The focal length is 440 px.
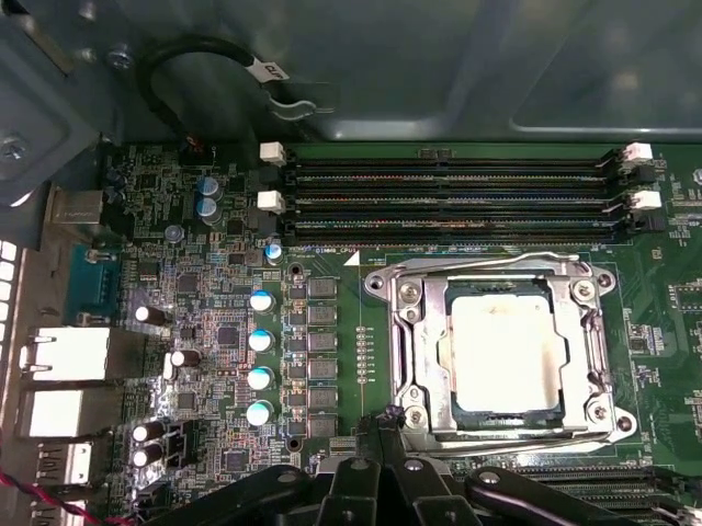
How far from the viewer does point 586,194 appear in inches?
7.23

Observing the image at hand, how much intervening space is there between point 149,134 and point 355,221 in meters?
0.094

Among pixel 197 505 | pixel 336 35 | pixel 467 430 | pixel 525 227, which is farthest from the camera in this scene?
pixel 525 227

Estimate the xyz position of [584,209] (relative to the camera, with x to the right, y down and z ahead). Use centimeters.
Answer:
(9.9, -2.5, 18.3)

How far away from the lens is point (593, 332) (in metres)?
0.169

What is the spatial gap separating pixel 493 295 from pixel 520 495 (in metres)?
0.084

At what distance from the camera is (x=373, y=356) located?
170mm

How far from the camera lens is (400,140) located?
0.635 ft

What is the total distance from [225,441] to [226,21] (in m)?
0.143

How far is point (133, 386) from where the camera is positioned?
16.5 centimetres

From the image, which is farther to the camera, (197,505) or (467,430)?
(467,430)

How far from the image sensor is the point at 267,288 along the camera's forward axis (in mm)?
175

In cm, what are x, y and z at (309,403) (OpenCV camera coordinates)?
(-1.5, 5.0, 15.9)

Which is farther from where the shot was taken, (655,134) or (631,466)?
(655,134)

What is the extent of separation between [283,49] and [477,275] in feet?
0.356

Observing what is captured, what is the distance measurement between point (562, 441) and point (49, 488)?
7.15 inches

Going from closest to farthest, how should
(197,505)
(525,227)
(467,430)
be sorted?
(197,505), (467,430), (525,227)

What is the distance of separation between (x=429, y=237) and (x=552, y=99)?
70 millimetres

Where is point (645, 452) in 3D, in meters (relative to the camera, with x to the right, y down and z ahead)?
(0.114, 0.071, 0.165)

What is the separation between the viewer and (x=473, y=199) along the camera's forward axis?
0.185m

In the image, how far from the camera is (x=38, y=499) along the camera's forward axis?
141mm

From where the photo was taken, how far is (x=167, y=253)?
6.98 inches

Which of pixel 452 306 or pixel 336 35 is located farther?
pixel 452 306
